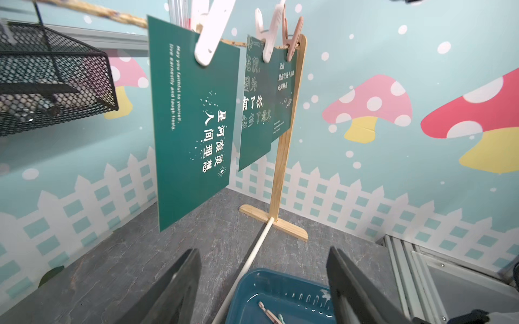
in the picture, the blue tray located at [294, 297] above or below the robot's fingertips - Below
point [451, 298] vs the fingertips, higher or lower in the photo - Lower
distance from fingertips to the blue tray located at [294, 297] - 0.37 m
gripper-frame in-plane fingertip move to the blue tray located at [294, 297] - 0.07 m right, then 0.33 m down
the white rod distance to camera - 0.35 m
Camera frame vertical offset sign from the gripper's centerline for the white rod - Down
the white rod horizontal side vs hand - Left
